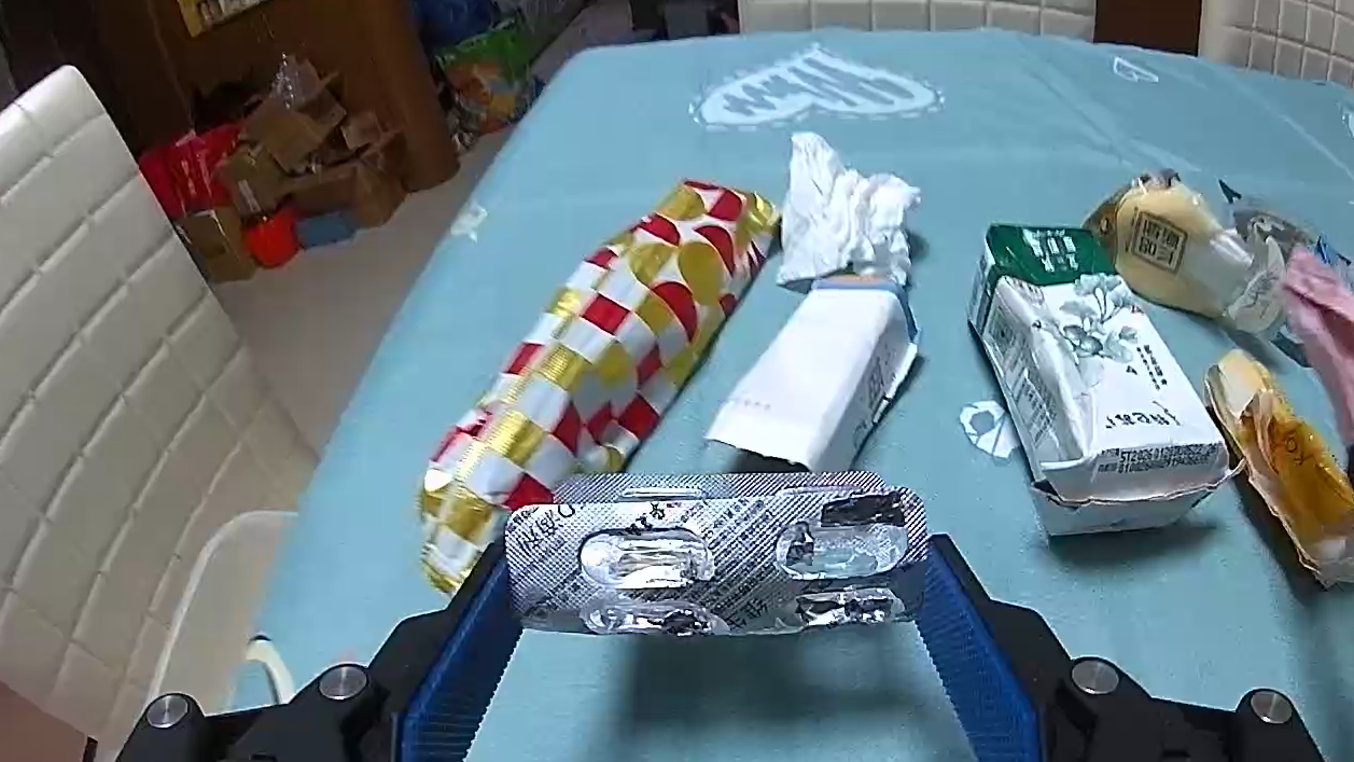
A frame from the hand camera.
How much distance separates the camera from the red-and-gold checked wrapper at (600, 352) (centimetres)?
19.3 cm

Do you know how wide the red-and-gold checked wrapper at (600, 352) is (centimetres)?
5.1 cm

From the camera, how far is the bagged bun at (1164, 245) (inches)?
8.6 in

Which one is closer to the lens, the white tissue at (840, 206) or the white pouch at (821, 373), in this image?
the white pouch

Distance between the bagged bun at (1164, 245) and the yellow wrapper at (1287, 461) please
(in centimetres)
10.4 cm

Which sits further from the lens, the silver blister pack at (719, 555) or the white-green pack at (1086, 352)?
the white-green pack

